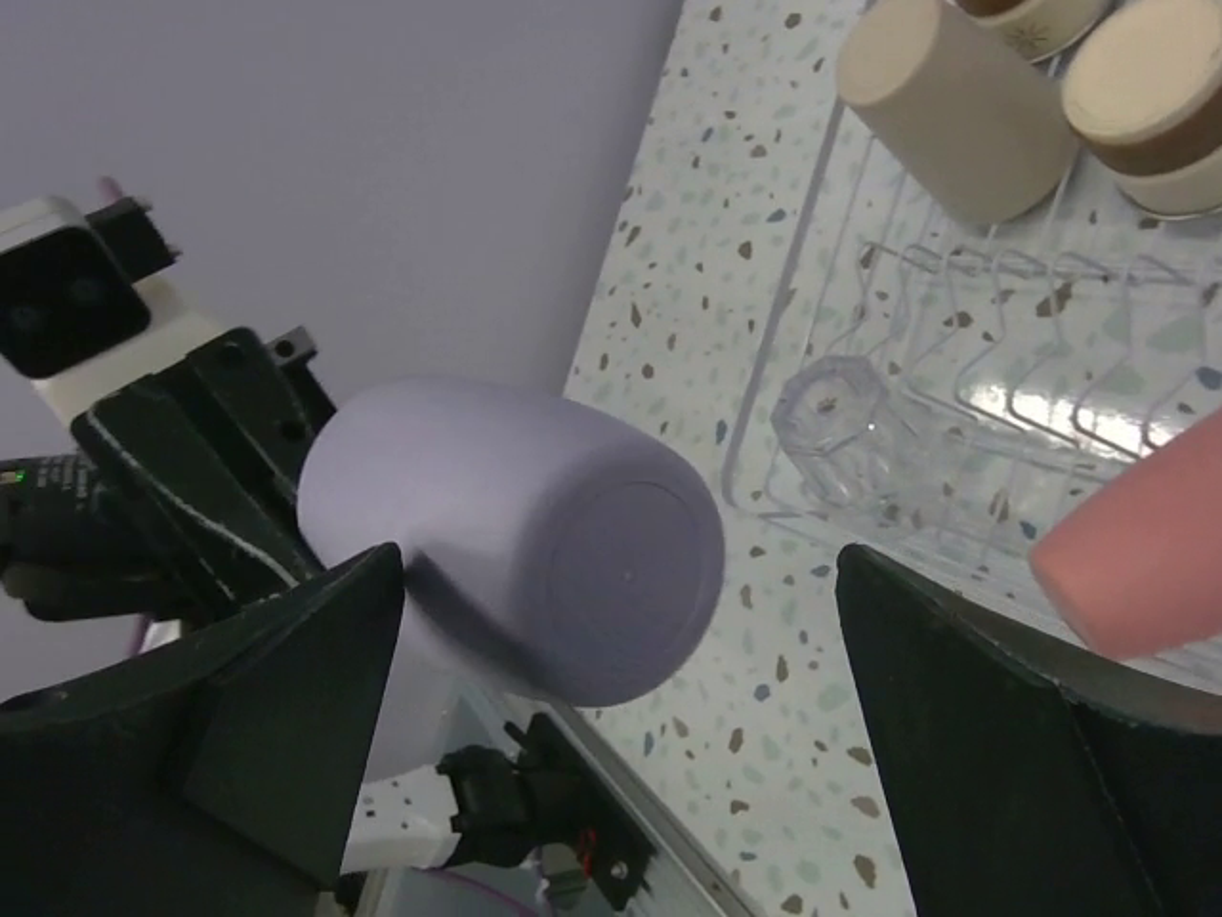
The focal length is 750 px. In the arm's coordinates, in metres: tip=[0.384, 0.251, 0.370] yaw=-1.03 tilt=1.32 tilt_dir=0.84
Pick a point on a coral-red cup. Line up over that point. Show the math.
Coral-red cup: pixel (1146, 526)
Spot straight below the gripper: (618, 560)
Gap right in the image ≈ 0.028 m
Gap up in the image ≈ 0.037 m
Image right, in the arm's axes = (cos(yaw), sin(yaw)) = (cos(-1.03), sin(-1.03)) = (0.515, -0.857)
Image up, in the arm's axes = (-sin(yaw), cos(yaw)) = (0.857, 0.515)
Move = gap right × image right + gap up × image up = 0.028 × (0.515, -0.857) + 0.037 × (0.857, 0.515) = (0.046, -0.005) m
Goal = tip + move = (0.384, 0.251) + (0.046, -0.005) = (0.430, 0.246) m
Length of the move = √(0.046² + (-0.005)²) = 0.046 m
Lined up already (within 0.02 m)? 0.046 ≥ 0.02, so no
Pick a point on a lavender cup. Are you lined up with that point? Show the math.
Lavender cup: pixel (526, 526)
Spot straight below the gripper: (618, 560)
Gap right in the image ≈ 0.006 m, after correcting for the viewing angle (in raw pixels, the point is left of the landing spot)
Gap up in the image ≈ 0.002 m
Image right, in the arm's axes = (cos(yaw), sin(yaw)) = (cos(-1.03), sin(-1.03)) = (0.515, -0.857)
Image up, in the arm's axes = (-sin(yaw), cos(yaw)) = (0.857, 0.515)
Move = gap right × image right + gap up × image up = 0.006 × (0.515, -0.857) + 0.002 × (0.857, 0.515) = (0.005, -0.004) m
Goal = tip + move = (0.384, 0.251) + (0.005, -0.004) = (0.389, 0.247) m
Length of the move = √(0.005² + (-0.004)²) = 0.006 m
Lined up (within 0.02 m)? 0.006 < 0.02, so yes
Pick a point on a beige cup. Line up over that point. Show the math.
Beige cup: pixel (946, 79)
Spot straight below the gripper: (618, 560)
Gap right in the image ≈ -0.008 m, after correcting for the viewing angle (in raw pixels, the point is right of the landing spot)
Gap up in the image ≈ 0.264 m
Image right, in the arm's axes = (cos(yaw), sin(yaw)) = (cos(-1.03), sin(-1.03)) = (0.515, -0.857)
Image up, in the arm's axes = (-sin(yaw), cos(yaw)) = (0.857, 0.515)
Move = gap right × image right + gap up × image up = -0.008 × (0.515, -0.857) + 0.264 × (0.857, 0.515) = (0.222, 0.143) m
Goal = tip + move = (0.384, 0.251) + (0.222, 0.143) = (0.606, 0.394) m
Length of the move = √(0.222² + 0.143²) = 0.264 m
Lined up already (within 0.02 m)? 0.264 ≥ 0.02, so no
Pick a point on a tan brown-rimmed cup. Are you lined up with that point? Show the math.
Tan brown-rimmed cup: pixel (1156, 98)
Spot straight below the gripper: (618, 560)
Gap right in the image ≈ 0.064 m
Gap up in the image ≈ 0.213 m
Image right, in the arm's axes = (cos(yaw), sin(yaw)) = (cos(-1.03), sin(-1.03)) = (0.515, -0.857)
Image up, in the arm's axes = (-sin(yaw), cos(yaw)) = (0.857, 0.515)
Move = gap right × image right + gap up × image up = 0.064 × (0.515, -0.857) + 0.213 × (0.857, 0.515) = (0.216, 0.055) m
Goal = tip + move = (0.384, 0.251) + (0.216, 0.055) = (0.600, 0.306) m
Length of the move = √(0.216² + 0.055²) = 0.223 m
Lined up (within 0.02 m)? 0.223 ≥ 0.02, so no
